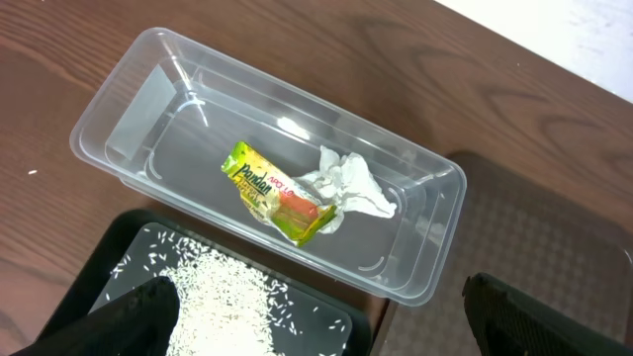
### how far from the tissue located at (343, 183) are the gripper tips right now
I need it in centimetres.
24.7

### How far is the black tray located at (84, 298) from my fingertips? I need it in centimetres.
31.3

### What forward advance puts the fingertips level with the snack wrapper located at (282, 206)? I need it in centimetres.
21.8

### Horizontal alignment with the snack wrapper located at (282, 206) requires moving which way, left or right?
left

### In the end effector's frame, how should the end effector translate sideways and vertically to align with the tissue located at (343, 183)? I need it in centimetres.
2.6 to the right; 8.1 down

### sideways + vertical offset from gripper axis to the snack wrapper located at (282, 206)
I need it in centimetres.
3.8 to the left; 10.1 down

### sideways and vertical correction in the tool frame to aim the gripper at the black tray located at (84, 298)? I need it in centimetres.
22.2 to the left; 16.2 down

